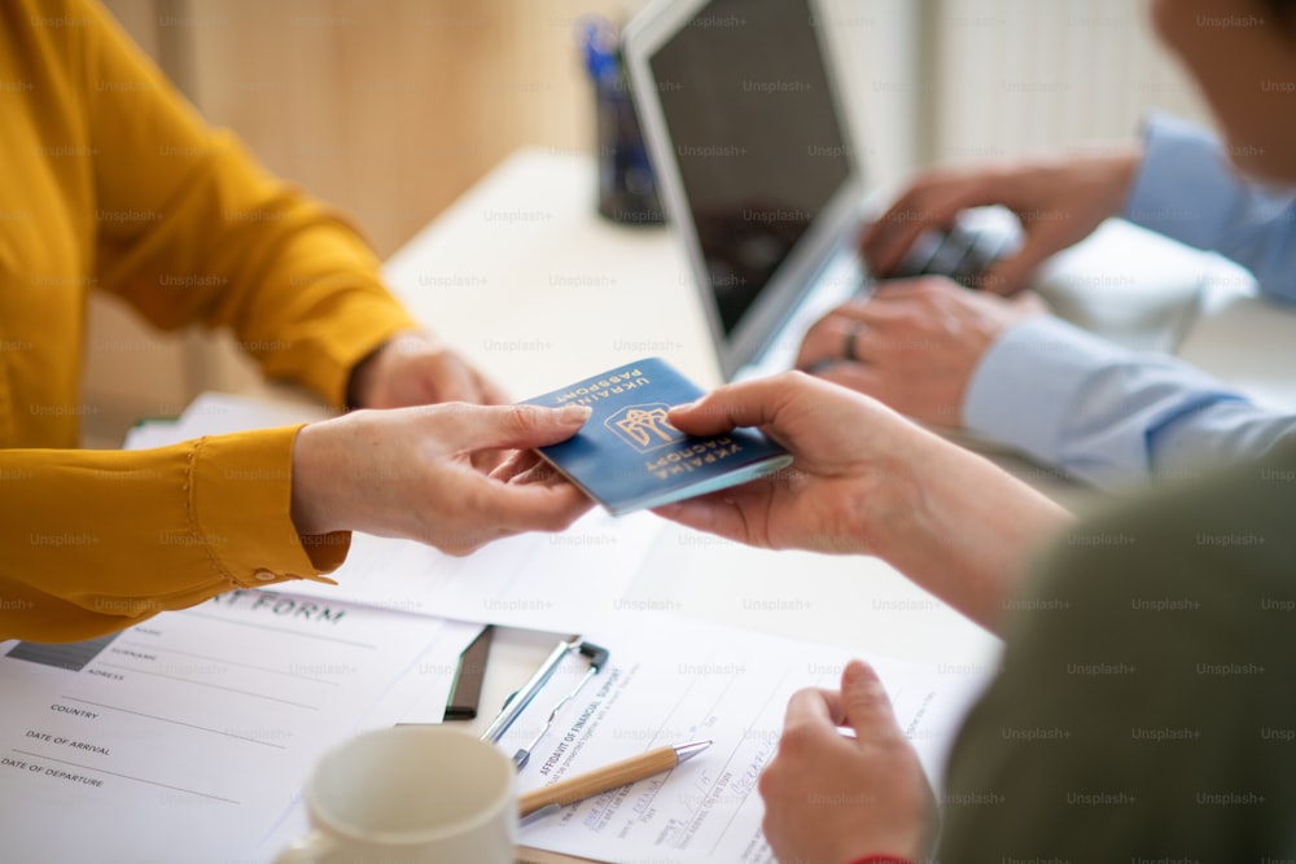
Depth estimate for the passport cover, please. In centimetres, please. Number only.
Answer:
96.9
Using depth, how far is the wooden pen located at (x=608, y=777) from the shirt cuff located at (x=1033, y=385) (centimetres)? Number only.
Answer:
41.5
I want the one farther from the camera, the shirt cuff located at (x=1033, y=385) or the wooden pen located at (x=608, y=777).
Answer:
shirt cuff
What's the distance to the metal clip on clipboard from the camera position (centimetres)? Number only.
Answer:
96.8
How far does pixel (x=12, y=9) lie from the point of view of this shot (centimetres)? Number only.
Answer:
119.5
